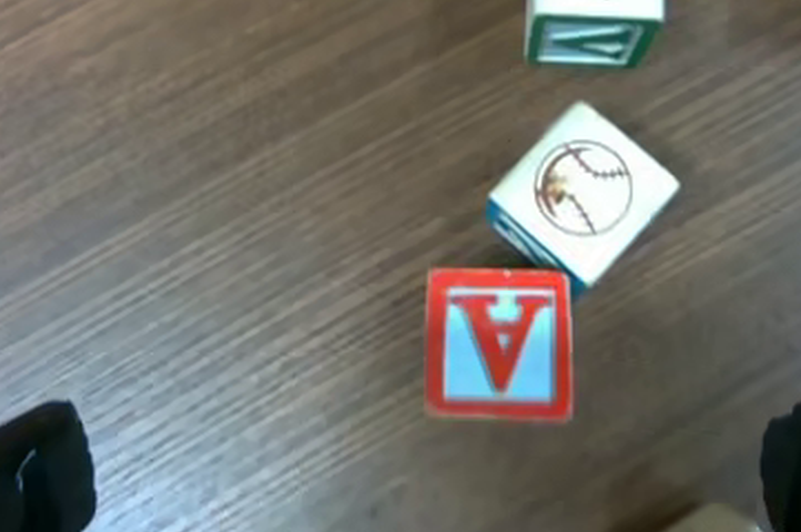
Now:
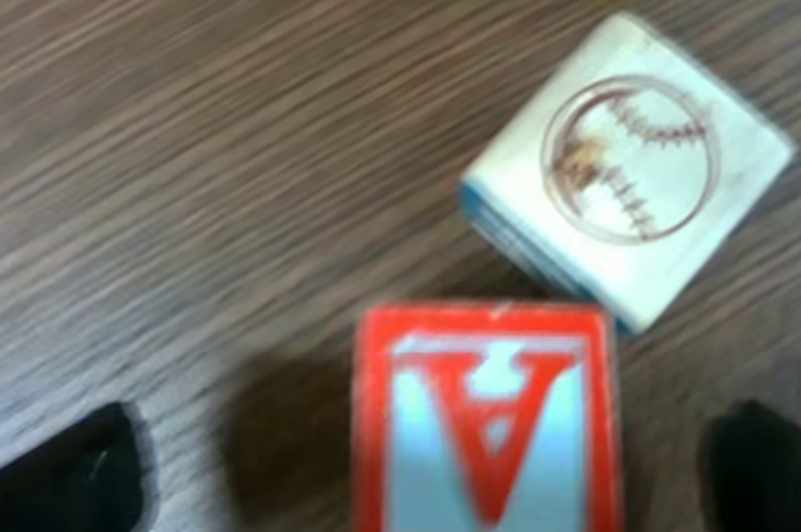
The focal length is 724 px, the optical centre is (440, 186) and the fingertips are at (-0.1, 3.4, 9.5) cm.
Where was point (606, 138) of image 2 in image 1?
[571, 175]
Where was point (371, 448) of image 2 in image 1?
[435, 348]
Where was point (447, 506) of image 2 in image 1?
[477, 379]
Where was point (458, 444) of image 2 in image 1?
[482, 346]
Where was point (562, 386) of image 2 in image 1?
[541, 316]
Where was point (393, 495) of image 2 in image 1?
[448, 373]
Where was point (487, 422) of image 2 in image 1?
[499, 334]
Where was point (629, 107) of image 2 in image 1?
[584, 157]
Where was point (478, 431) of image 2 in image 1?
[494, 339]
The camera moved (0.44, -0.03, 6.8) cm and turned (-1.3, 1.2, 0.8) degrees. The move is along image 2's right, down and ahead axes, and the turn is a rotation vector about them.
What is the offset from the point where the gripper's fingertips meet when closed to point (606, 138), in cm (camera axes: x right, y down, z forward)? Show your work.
Match in image 1: (571, 175)
Lens distortion: small
With the camera's turn undone = (571, 175) rotated by (1.3, -1.2, -0.8) degrees = (555, 157)
Parallax in x = 555 - 606 = -51 px
Pixels from centre = 555 - 440 = 115 px
Depth = (focal length * move right - pixels from centre * move ahead) / parallax = (724 * 0.44 - 115 * 6.8) / (-51) = (318.56 - 782) / (-51) = -463.44 / (-51) = 9.1 cm
Right of the camera = (x - centre x) * depth / focal length = (606 - 440) * 9.1 / 724 = 2.1 cm
Down from the camera = (y - centre y) * depth / focal length = (138 - 186) * 9.1 / 724 = -0.6 cm
Offset = (right, down, depth) - fingertips = (2.1, -0.6, 9.1) - (-0.1, 3.4, 9.5) = (2.2, -4.0, -0.4) cm
Would closing now pinch that exact spot? no
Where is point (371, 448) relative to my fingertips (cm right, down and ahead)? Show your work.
Match in image 1: (435, 348)
Lens distortion: small
With the camera's turn undone = (435, 348) rotated by (1.3, -1.2, -0.8) degrees = (422, 331)
Parallax in y = 331 - 448 = -117 px
Pixels from centre = 331 - 186 = 145 px
Depth = (focal length * move down - pixels from centre * move ahead) / parallax = (724 * (-0.03) - 145 * 6.8) / (-117) = (-21.72 - 986) / (-117) = -1007.72 / (-117) = 8.6 cm
Right of the camera = (x - centre x) * depth / focal length = (371 - 440) * 8.6 / 724 = -0.8 cm
Down from the camera = (y - centre y) * depth / focal length = (448 - 186) * 8.6 / 724 = 3.1 cm
Offset = (right, down, depth) - fingertips = (-0.8, 3.1, 8.6) - (-0.1, 3.4, 9.5) = (-0.7, -0.3, -0.9) cm
Would closing now pinch that exact spot? yes
